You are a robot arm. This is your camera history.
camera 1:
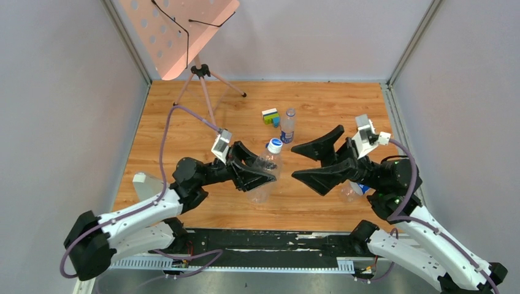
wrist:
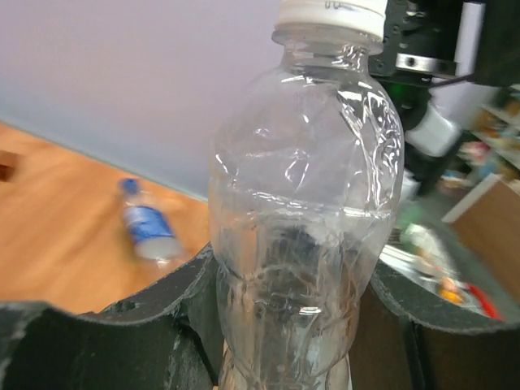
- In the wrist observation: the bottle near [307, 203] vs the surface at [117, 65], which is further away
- The surface at [117, 65] is further.
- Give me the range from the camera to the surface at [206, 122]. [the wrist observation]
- The surface at [206, 122] sits about 74.9cm away.
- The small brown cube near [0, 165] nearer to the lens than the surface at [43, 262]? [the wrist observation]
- Nope.
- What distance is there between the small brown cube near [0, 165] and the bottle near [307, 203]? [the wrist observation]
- Just about 62.7cm.
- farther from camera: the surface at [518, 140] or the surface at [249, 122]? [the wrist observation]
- the surface at [518, 140]
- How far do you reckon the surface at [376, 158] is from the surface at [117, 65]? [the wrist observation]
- Close to 73.1cm.
